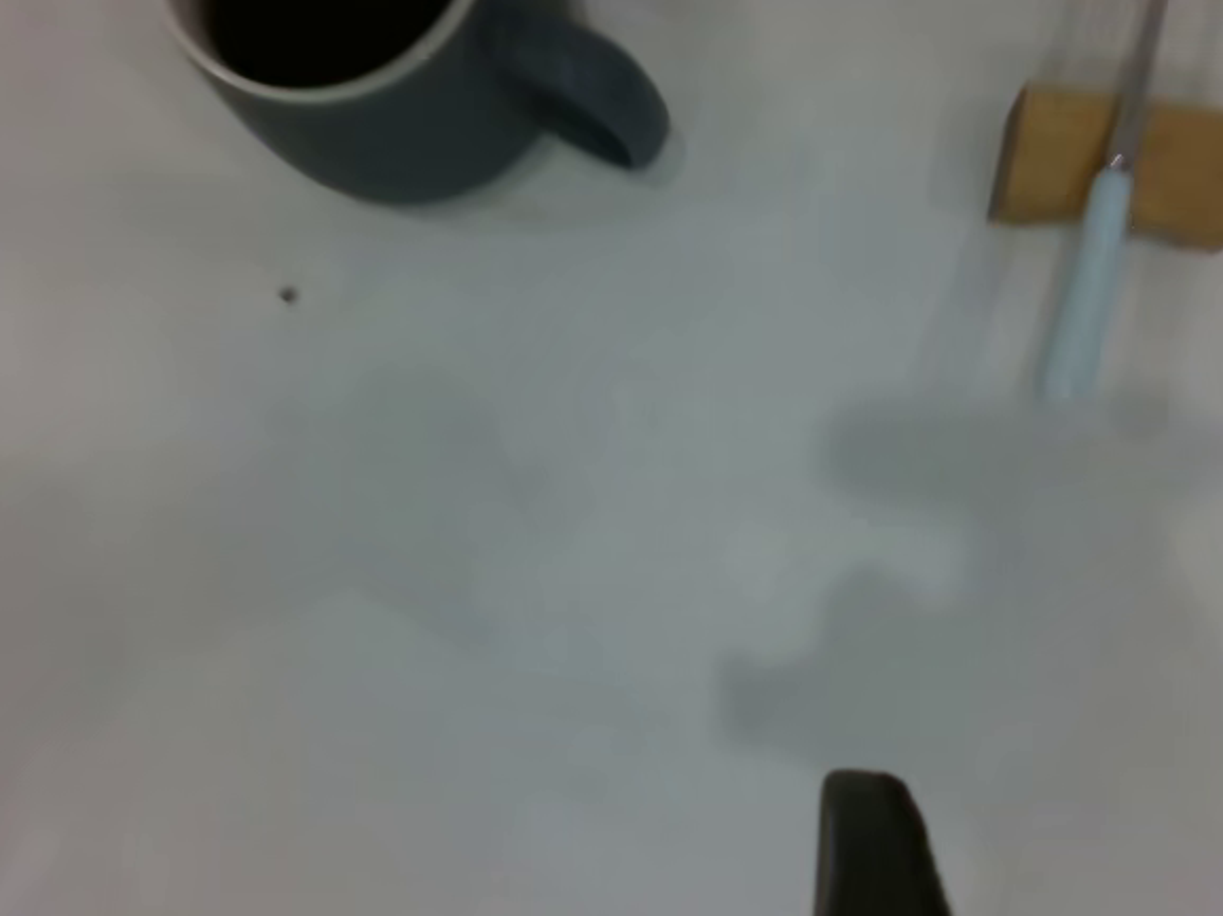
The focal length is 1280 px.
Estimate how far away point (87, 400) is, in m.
0.392
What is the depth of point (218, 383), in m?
0.387
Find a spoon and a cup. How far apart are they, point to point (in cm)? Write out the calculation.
Spoon: pixel (1086, 286), depth ~ 31.2 cm
Cup: pixel (407, 106), depth ~ 31.3 cm
Difference across the image ~ 16.9 cm
Depth difference = 31.3 - 31.2 = 0.1 cm
Total distance = sqrt(difference across the image**2 + depth difference**2) = sqrt(16.9**2 + 0.1**2) = 16.9 cm
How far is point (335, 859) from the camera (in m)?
0.377
